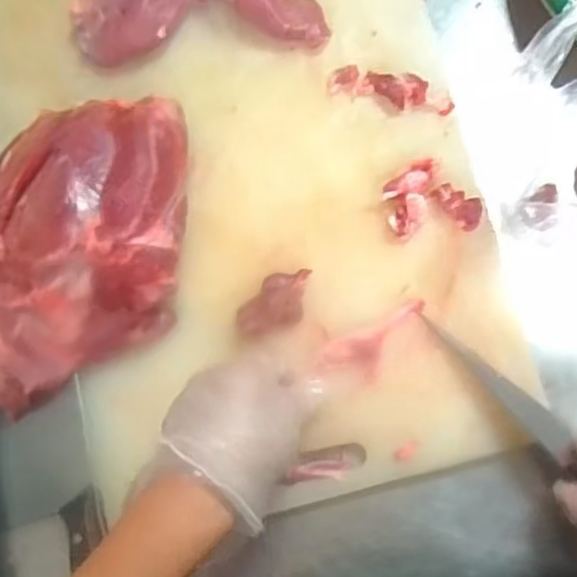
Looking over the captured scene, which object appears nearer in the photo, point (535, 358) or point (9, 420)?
point (535, 358)

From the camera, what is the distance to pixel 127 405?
510 mm

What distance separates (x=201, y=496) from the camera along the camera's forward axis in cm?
36.0

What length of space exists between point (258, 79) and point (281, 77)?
0.019m

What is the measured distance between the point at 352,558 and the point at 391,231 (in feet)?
0.772

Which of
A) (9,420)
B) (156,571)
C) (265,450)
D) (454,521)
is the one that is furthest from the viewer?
(9,420)

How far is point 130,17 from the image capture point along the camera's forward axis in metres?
0.592

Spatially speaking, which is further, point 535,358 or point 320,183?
point 320,183

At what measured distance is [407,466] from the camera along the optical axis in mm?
448

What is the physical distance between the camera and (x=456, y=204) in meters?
0.487

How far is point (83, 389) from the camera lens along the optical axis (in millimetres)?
515

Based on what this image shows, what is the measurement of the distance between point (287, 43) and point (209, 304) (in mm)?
214

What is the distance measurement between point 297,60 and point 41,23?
0.829 feet

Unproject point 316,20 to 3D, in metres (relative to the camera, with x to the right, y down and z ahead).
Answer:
(0.024, -0.202, 0.565)

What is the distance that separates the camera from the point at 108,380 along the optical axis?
514 millimetres

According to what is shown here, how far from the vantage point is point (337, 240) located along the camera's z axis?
50.6cm

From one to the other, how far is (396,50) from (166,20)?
18.7 centimetres

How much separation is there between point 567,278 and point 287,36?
28.0cm

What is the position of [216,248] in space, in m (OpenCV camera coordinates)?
(-0.053, -0.027, 0.523)

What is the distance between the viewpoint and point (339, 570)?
1.487 feet

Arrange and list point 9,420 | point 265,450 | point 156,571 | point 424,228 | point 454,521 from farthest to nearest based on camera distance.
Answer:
point 9,420
point 424,228
point 454,521
point 265,450
point 156,571

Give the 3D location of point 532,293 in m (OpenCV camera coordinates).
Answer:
(0.172, 0.004, 0.469)
